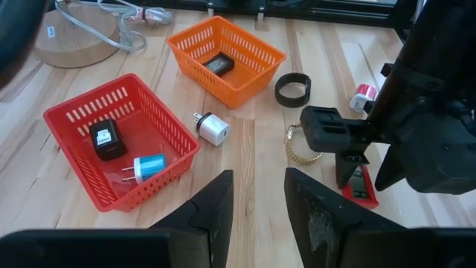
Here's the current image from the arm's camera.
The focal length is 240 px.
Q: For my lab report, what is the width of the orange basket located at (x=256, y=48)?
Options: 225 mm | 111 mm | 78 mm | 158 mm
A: 158 mm
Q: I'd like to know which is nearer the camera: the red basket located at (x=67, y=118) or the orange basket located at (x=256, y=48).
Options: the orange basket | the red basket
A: the red basket
